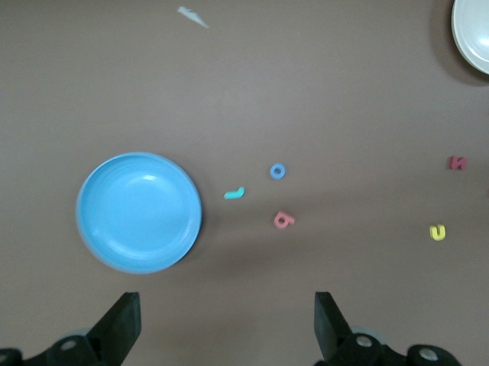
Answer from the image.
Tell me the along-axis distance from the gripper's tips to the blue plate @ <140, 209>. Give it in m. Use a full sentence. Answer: In the pointing direction, the distance still to close between the jaws and the blue plate @ <140, 209> is 0.331 metres.
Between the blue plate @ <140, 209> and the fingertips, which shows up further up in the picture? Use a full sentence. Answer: In the picture, the blue plate @ <140, 209> appears further up.
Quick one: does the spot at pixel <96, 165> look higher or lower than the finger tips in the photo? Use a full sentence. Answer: In the photo, the spot at pixel <96, 165> appears higher than the finger tips.
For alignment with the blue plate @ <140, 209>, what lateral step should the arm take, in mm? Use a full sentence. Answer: The horizontal offset in the image from the tool tip to the blue plate @ <140, 209> is 169 millimetres left.
